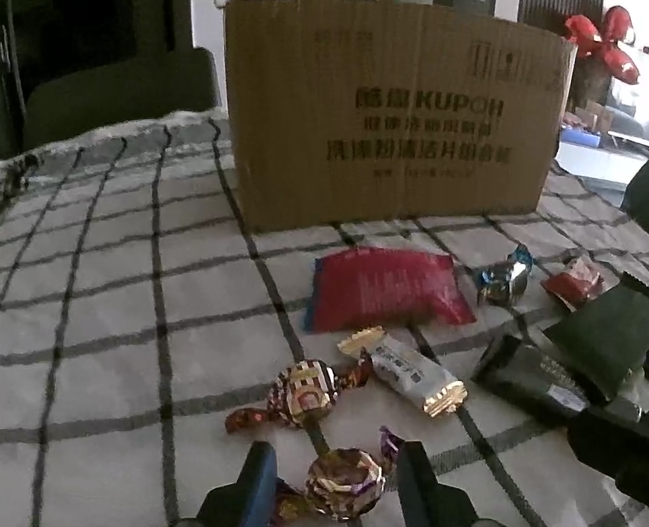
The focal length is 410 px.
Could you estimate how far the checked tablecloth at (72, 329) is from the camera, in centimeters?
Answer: 19 centimeters
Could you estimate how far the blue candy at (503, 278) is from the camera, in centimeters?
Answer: 20 centimeters
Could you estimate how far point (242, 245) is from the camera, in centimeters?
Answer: 26 centimeters
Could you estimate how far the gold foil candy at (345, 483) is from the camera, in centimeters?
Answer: 11 centimeters
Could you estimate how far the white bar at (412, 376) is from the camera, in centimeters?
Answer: 16 centimeters
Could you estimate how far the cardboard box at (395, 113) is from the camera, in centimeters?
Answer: 24 centimeters
